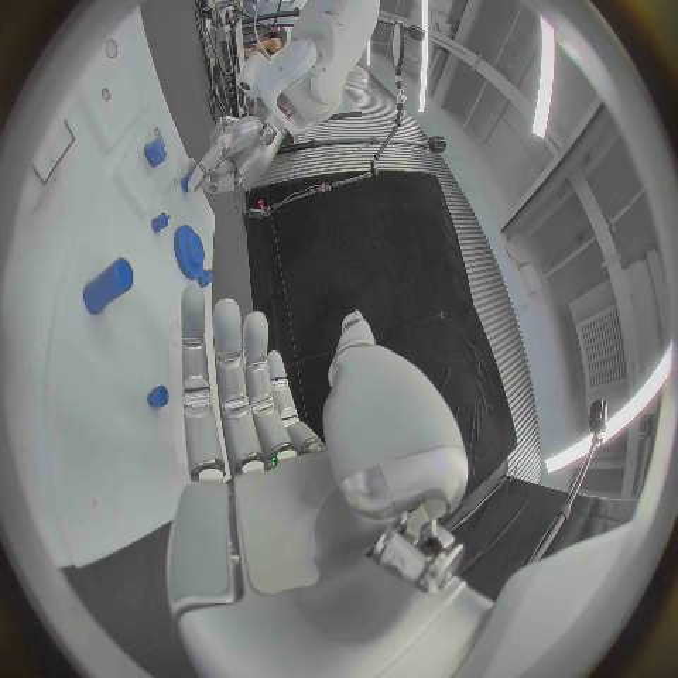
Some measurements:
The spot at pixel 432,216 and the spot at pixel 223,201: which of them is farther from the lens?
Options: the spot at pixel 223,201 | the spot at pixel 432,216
the spot at pixel 432,216

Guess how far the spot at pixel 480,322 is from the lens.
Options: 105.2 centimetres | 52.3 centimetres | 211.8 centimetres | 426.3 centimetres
105.2 centimetres

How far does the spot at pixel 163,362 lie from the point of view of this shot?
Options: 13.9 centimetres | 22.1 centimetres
13.9 centimetres

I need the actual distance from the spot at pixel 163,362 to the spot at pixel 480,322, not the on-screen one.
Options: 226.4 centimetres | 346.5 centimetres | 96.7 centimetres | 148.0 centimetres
148.0 centimetres

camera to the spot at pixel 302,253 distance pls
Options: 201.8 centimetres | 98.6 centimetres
98.6 centimetres

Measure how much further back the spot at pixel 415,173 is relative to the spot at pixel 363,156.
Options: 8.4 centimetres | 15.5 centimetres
15.5 centimetres

